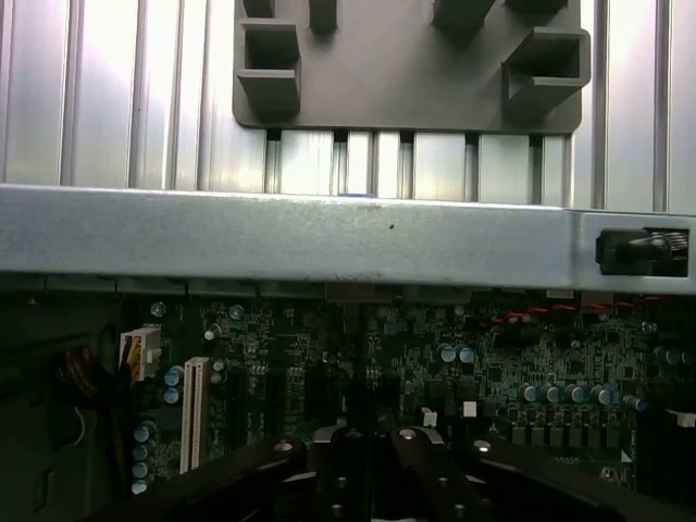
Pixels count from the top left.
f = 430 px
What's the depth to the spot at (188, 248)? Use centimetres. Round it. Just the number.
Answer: 8
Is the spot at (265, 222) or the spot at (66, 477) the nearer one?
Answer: spot at (265, 222)
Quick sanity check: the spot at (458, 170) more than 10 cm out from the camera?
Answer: Yes.
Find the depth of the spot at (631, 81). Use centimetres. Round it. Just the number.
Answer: 26
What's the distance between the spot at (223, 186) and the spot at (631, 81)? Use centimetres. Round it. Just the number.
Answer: 26
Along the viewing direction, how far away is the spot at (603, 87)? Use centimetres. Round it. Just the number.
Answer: 26
